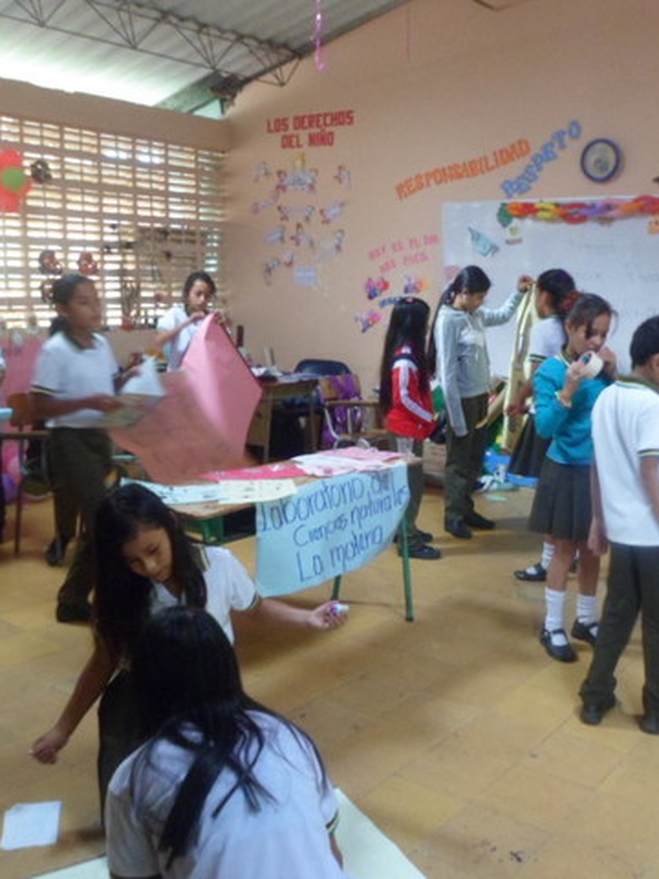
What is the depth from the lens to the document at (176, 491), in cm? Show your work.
Edge pixels: (119, 485), (218, 490)
Actual size across the view ≈ 34.6 cm
Size in pixels = √((218 - 119)² + (490 - 485)²) = 99 px
Focal length ≈ 880 px
Distance = focal length · actual size / size in pixels = 880 · 34.6 / 99 = 307.6 cm
